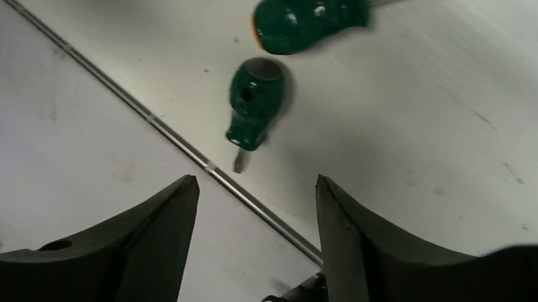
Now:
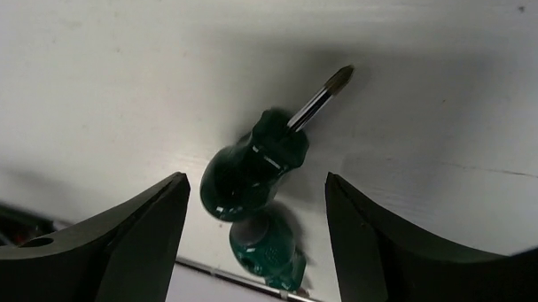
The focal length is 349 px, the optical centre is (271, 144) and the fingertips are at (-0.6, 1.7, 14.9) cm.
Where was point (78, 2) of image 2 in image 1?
out of view
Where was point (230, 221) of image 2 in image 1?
[261, 48]
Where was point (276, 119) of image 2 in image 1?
out of view
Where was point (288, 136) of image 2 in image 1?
[365, 2]
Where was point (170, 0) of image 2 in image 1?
out of view
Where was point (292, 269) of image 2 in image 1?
[260, 131]
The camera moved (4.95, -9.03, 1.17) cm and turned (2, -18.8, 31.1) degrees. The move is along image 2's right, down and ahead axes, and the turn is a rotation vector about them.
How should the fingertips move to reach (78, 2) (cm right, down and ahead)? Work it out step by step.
Match in image 1: out of view, so can't triangulate
Depth ≈ 15.3 cm
Right of the camera ≈ -8.6 cm
Down from the camera ≈ -6.3 cm
Offset = (right, down, depth) - fingertips = (-8.6, -6.3, 15.3) - (-0.6, 1.7, 14.9) = (-8.0, -8.0, 0.4) cm
Between the fingers? no
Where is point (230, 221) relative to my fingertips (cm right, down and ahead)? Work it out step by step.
Match in image 1: (261, 48)
Lens distortion: small
With the camera's turn undone = (261, 48) rotated by (-2, 18.8, -31.1) degrees = (326, 47)
Shift in y = 47 - 221 = -174 px
Pixels from centre = 47 - 144 = -97 px
Depth = (focal length * move down - pixels from centre * move ahead) / shift = (349 * (-9.03) - (-97) * 1.17) / (-174) = (-3151.47 - (-113.49)) / (-174) = -3037.98 / (-174) = 17.5 cm
Right of the camera = (x - centre x) * depth / focal length = (230 - 271) * 17.5 / 349 = -2.1 cm
Down from the camera = (y - centre y) * depth / focal length = (221 - 144) * 17.5 / 349 = 3.9 cm
Offset = (right, down, depth) - fingertips = (-2.1, 3.9, 17.5) - (-0.6, 1.7, 14.9) = (-1.5, 2.2, 2.6) cm
Between the fingers? no
